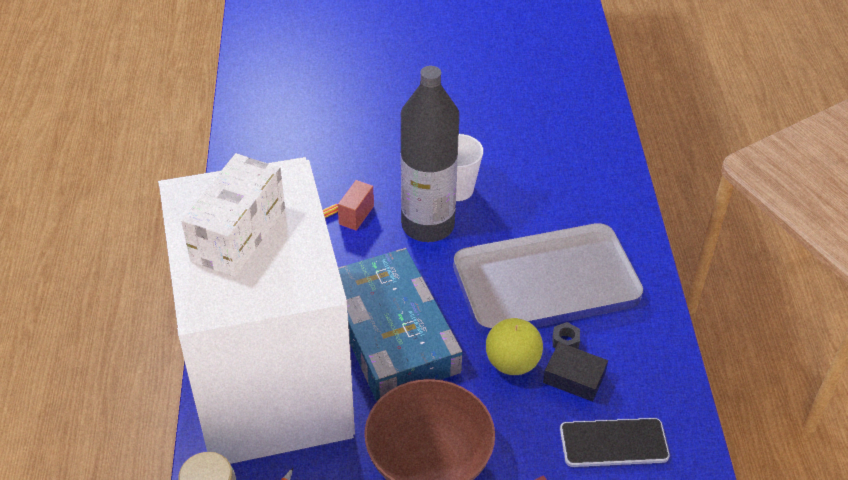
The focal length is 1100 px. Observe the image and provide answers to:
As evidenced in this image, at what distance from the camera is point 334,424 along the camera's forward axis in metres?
1.489

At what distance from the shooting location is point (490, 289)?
1.706 m

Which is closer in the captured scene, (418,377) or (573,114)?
(418,377)

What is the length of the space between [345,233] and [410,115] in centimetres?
26.9

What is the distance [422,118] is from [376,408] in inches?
16.71

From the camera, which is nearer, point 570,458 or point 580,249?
point 570,458

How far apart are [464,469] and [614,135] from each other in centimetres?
74.4

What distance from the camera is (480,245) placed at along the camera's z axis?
5.727ft

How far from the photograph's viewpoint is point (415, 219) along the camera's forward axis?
1.746 meters

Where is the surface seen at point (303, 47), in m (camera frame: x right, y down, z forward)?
(-0.232, -0.371, 2.122)

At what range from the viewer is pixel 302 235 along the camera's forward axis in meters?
1.389

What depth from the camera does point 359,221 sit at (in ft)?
5.876

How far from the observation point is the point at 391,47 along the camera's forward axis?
212.5 cm

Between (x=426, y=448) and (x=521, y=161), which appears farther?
(x=521, y=161)

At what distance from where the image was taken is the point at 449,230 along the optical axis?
1.781 meters

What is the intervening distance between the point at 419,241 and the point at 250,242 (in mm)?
474

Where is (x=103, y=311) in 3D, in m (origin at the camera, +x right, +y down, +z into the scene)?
(-0.740, 0.165, 2.544)
